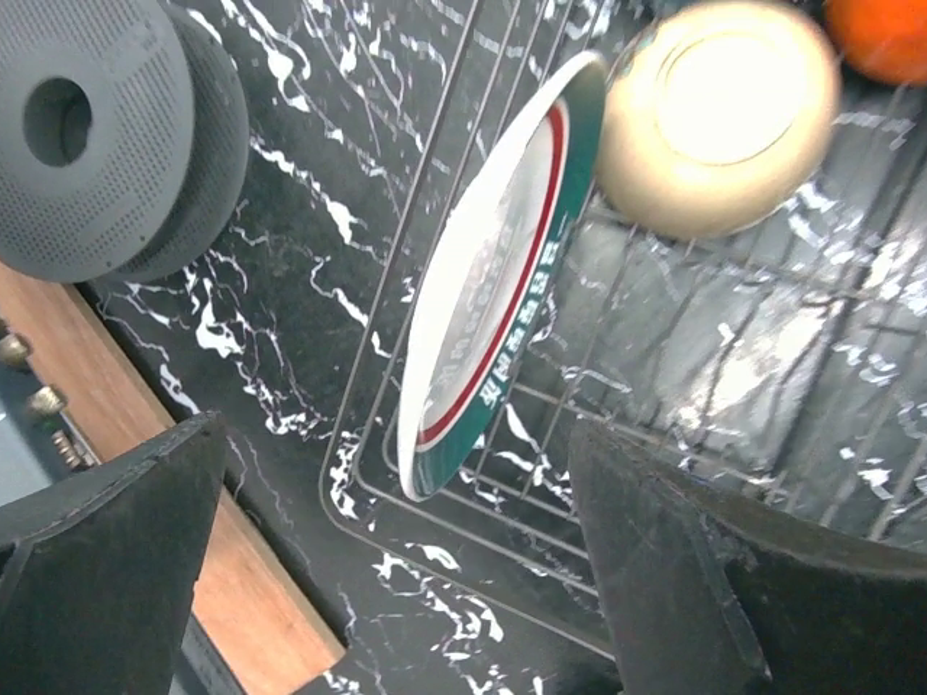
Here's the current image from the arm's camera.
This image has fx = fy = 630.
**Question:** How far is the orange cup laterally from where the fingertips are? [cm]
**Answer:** Maybe 21.8 centimeters right.

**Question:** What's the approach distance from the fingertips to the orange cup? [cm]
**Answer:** About 18.7 centimeters along the axis.

